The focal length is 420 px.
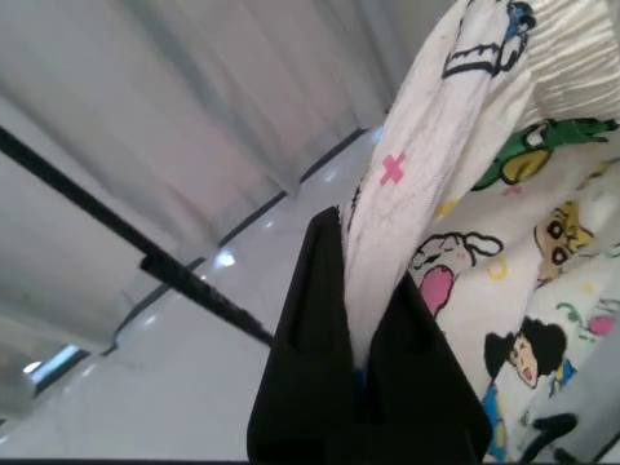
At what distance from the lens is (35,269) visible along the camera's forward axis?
135.2 cm

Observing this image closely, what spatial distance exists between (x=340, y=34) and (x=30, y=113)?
3.034 ft

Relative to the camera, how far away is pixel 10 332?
1439 mm

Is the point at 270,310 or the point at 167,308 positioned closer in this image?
the point at 270,310

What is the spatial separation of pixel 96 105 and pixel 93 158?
162mm

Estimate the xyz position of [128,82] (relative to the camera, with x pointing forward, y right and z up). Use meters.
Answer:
(1.172, -0.512, 0.425)

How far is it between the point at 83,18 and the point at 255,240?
34.14 inches

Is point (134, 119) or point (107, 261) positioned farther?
point (107, 261)

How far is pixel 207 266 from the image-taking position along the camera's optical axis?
1.602 metres

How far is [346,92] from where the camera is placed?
149.6 centimetres

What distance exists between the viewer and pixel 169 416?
4.321 ft

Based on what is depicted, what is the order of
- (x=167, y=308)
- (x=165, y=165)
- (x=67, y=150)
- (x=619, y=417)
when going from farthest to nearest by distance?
(x=167, y=308), (x=165, y=165), (x=67, y=150), (x=619, y=417)

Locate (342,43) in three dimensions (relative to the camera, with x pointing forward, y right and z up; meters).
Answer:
(1.347, 0.107, 0.610)

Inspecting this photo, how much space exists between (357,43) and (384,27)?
0.096 m

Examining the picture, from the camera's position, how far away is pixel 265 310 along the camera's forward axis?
1384 millimetres

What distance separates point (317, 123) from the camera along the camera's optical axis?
1.550 metres

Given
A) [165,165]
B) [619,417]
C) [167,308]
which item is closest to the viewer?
[619,417]

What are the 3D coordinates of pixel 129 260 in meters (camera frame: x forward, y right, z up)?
(1.509, -0.652, -0.101)

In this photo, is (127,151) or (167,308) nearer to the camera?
(127,151)

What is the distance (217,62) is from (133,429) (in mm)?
1199

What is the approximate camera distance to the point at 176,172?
1.408m

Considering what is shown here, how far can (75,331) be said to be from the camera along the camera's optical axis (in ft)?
4.862

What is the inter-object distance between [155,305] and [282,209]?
616 mm
